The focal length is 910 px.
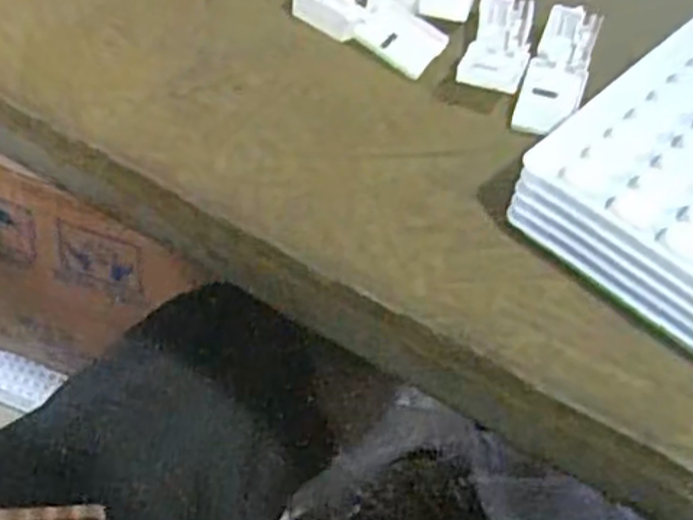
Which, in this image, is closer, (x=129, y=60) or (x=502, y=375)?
(x=502, y=375)

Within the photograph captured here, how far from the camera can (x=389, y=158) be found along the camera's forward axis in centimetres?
29.2

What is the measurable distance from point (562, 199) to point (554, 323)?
35 millimetres

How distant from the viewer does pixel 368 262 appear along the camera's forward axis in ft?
0.882

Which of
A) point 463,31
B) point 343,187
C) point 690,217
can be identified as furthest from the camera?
point 463,31

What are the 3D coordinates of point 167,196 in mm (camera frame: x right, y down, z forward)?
(-55, -20, 280)

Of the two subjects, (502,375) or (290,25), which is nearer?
(502,375)

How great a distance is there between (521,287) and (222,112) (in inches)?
4.52

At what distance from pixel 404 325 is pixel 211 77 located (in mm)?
115

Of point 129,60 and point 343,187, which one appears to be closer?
point 343,187

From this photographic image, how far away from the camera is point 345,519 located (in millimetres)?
868

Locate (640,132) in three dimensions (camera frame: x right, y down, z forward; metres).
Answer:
(0.086, -0.037, 0.267)

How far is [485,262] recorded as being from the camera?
0.269 m

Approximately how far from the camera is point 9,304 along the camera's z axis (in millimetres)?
932

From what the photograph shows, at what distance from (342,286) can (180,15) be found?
13.7cm

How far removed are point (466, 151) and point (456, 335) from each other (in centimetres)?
6.6

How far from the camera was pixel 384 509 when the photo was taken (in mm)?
869

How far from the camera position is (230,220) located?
0.889 ft

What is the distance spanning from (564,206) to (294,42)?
12.3cm

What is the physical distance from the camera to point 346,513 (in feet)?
2.845

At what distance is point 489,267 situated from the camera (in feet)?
0.880

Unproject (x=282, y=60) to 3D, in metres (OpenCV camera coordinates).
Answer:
(-0.022, -0.069, 0.317)

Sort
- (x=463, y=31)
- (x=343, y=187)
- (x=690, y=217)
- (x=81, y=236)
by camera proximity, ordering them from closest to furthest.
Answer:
(x=690, y=217) < (x=343, y=187) < (x=463, y=31) < (x=81, y=236)
